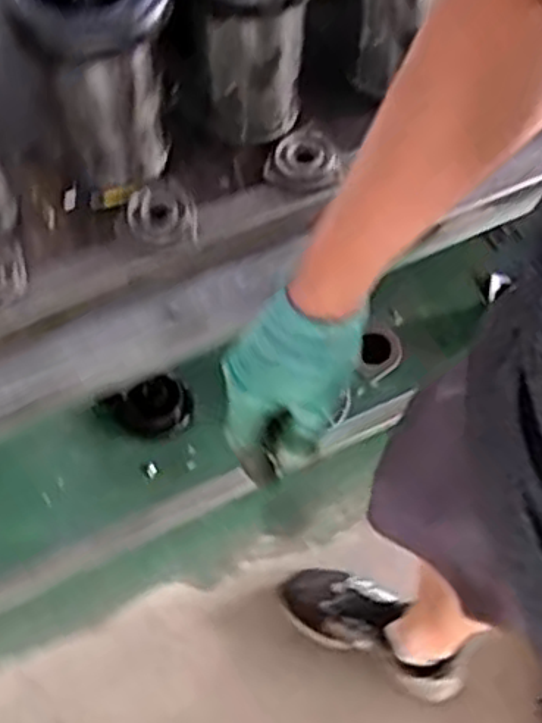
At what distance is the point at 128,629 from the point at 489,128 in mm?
1016

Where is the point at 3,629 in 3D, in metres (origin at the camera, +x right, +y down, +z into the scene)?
(-0.390, 0.390, 1.294)

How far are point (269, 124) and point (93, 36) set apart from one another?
213 mm

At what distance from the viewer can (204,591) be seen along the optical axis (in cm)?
136.4

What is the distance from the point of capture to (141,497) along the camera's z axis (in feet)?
4.857

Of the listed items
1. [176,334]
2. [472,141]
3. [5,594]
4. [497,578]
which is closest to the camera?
[472,141]

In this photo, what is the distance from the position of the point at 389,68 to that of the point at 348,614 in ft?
2.632

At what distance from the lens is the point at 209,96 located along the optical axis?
76.5cm

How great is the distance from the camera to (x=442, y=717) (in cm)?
130.8

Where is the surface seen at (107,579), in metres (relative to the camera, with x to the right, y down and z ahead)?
(-0.246, 0.328, 1.338)

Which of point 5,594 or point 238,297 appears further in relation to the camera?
point 5,594

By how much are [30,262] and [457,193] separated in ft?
1.199

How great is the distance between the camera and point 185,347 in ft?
2.369

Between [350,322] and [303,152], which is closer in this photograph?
[350,322]

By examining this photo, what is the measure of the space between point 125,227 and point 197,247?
63mm

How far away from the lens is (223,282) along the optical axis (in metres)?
0.718

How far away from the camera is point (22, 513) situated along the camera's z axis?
4.633 ft

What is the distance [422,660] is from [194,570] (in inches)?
14.50

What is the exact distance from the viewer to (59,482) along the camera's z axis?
56.34 inches

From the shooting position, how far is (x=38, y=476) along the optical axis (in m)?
1.422

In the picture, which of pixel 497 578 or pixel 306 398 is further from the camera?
pixel 497 578

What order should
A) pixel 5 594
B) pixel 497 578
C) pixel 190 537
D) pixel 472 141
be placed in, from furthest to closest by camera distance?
pixel 190 537, pixel 5 594, pixel 497 578, pixel 472 141

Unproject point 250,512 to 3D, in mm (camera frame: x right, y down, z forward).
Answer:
(-33, 243, 1433)
